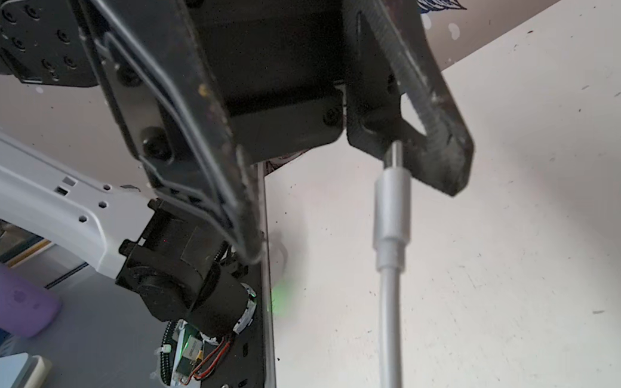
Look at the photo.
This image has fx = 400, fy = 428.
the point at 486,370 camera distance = 29.3 centimeters
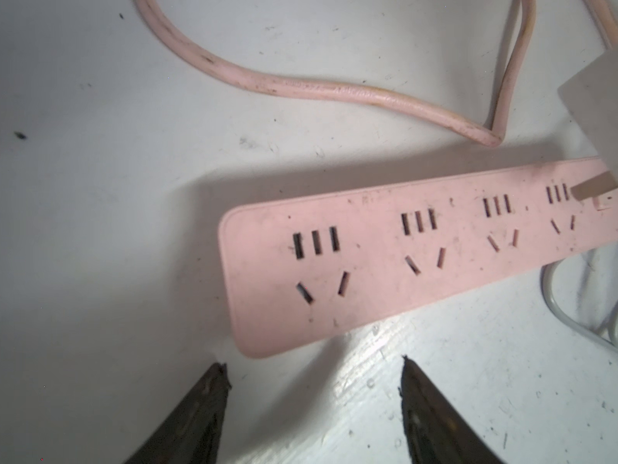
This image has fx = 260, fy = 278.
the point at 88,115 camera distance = 9.1 centimeters
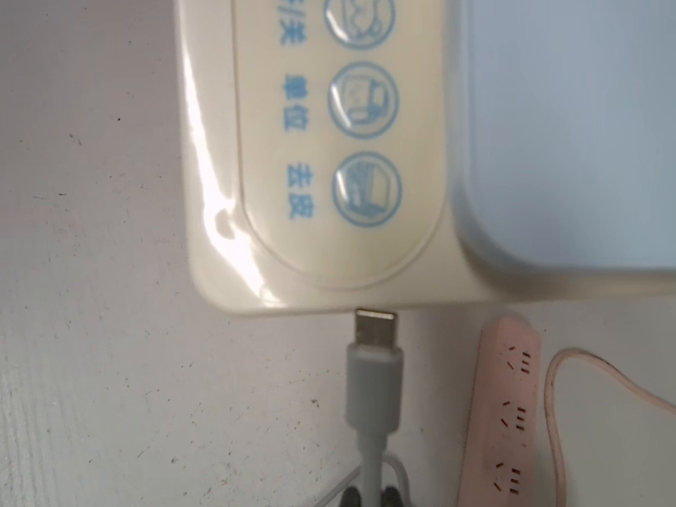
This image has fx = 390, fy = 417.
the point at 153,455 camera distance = 23.4 centimeters
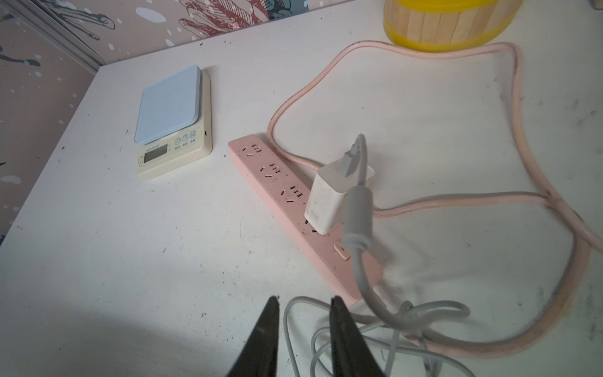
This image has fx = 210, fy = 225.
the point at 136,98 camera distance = 46.6 centimeters
